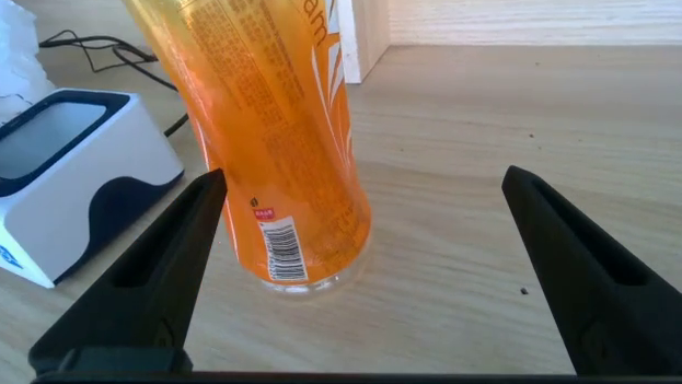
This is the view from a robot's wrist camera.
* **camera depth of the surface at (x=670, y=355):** 6cm
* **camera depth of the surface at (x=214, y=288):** 18cm
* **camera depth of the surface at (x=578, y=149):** 23cm
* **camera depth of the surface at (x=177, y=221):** 10cm
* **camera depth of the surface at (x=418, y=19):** 39cm
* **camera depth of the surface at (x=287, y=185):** 13cm
